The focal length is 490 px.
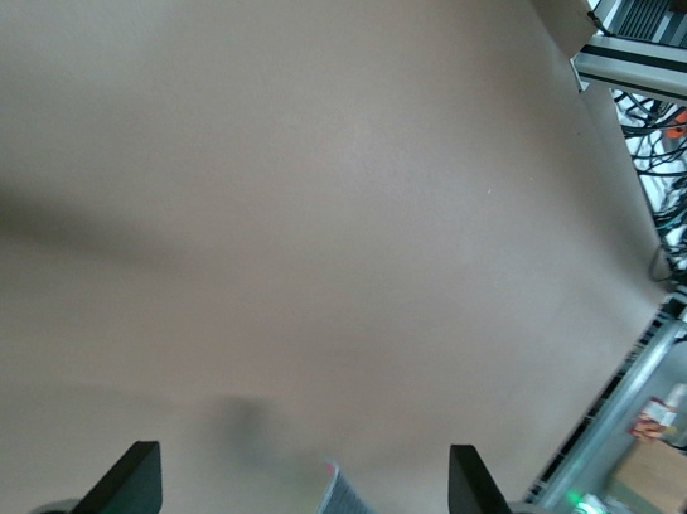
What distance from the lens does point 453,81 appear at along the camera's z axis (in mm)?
458

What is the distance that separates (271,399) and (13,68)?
36.8 cm

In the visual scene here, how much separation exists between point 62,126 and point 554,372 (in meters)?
1.11

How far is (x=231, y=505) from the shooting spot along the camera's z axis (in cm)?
54.6

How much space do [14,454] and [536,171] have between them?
0.62 meters

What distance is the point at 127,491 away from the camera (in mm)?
124

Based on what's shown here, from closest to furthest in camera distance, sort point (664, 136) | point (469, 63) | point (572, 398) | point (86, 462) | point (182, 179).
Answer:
point (182, 179) → point (86, 462) → point (469, 63) → point (664, 136) → point (572, 398)

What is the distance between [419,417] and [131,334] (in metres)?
0.52

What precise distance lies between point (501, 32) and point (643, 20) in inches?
9.16

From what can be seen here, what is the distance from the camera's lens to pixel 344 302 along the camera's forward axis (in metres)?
0.51

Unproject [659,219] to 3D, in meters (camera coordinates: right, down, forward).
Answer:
(0.698, -0.081, 1.079)

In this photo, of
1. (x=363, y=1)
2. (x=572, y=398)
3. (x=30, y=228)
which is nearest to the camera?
(x=30, y=228)

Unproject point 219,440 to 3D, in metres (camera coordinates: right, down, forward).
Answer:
(-0.124, 0.184, 0.483)

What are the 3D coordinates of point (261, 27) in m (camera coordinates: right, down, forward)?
(-0.054, -0.150, 0.321)

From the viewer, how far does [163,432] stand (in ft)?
1.41

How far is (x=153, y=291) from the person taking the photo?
359 mm

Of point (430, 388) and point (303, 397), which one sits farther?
point (430, 388)

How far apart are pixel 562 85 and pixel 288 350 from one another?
1.445ft

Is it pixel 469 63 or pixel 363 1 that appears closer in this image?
pixel 363 1

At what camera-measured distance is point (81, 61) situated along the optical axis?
0.873 ft

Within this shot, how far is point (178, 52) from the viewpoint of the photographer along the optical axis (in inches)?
11.66

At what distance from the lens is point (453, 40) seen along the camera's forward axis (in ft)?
1.43

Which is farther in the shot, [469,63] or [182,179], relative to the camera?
[469,63]
